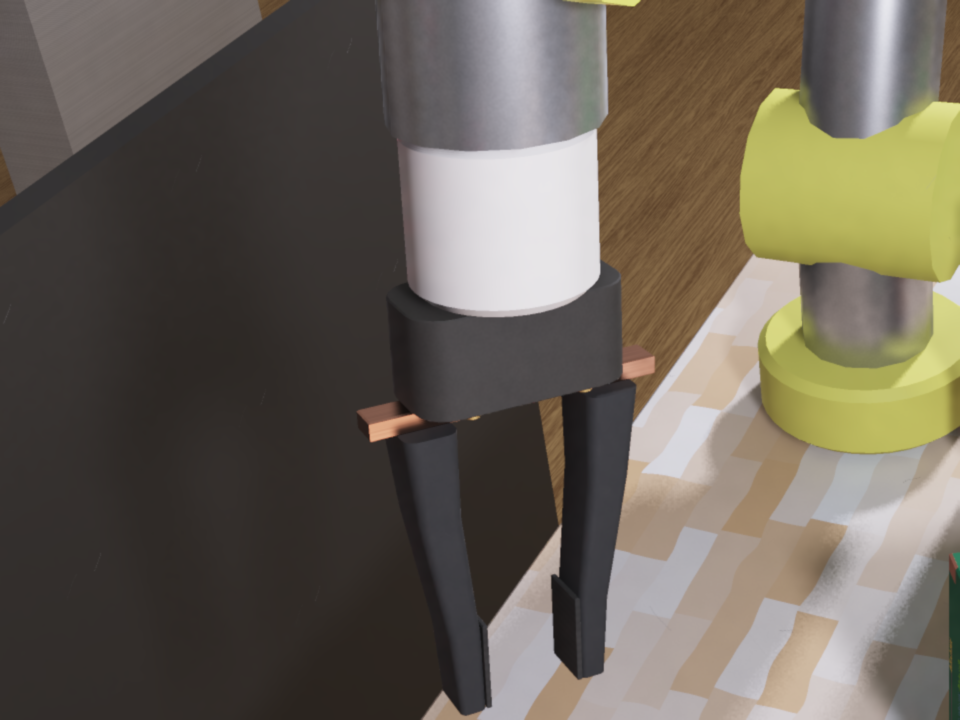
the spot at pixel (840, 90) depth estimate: 0.679 metres
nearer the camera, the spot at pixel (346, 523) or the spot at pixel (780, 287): the spot at pixel (780, 287)
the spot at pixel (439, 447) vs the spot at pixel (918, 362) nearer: the spot at pixel (439, 447)
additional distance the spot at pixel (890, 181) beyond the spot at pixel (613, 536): 0.183 metres
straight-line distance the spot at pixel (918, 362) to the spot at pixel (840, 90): 0.131 metres
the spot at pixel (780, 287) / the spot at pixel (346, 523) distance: 0.315 metres
